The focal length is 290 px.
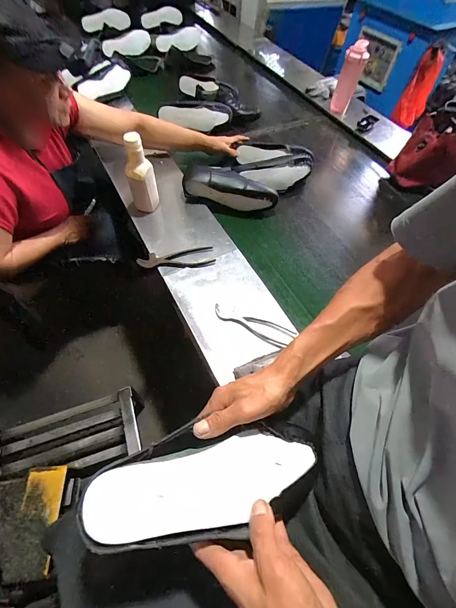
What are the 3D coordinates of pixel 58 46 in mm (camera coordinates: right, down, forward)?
(-356, -541, 603)

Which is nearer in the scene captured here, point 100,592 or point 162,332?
point 100,592

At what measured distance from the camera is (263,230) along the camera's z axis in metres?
0.92

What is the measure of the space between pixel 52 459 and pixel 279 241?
0.99 meters

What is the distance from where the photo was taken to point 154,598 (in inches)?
14.09

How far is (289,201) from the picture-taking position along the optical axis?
1.00 m

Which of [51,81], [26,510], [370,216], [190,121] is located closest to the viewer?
[51,81]

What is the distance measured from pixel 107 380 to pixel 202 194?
3.431ft

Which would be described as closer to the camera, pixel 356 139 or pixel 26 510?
pixel 26 510

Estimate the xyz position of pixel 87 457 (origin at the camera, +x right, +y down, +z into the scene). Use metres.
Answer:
(-0.446, 0.487, 0.906)

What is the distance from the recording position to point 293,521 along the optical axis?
0.36 meters

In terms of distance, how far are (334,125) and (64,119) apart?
110.0cm

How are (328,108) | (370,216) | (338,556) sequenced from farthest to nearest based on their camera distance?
(328,108) > (370,216) > (338,556)

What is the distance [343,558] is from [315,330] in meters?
0.27

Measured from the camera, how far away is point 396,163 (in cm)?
104.0

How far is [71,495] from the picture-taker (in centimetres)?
82.7

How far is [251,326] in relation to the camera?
68.3cm

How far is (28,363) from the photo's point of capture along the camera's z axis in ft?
4.22

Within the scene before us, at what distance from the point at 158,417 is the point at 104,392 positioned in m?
0.42

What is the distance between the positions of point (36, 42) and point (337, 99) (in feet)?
3.93

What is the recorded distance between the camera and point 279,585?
0.808 feet

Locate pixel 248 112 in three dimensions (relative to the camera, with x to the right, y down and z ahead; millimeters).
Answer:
(83, -793, 1192)

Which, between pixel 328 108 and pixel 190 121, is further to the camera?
pixel 328 108
